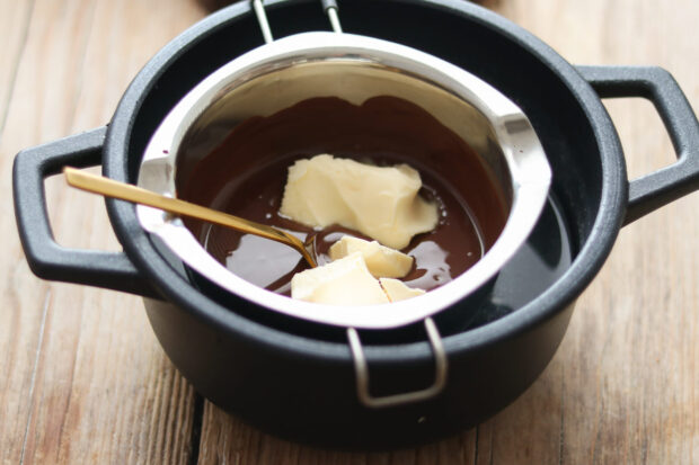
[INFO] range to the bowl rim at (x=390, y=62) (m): 0.523
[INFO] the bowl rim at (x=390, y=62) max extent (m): 0.150
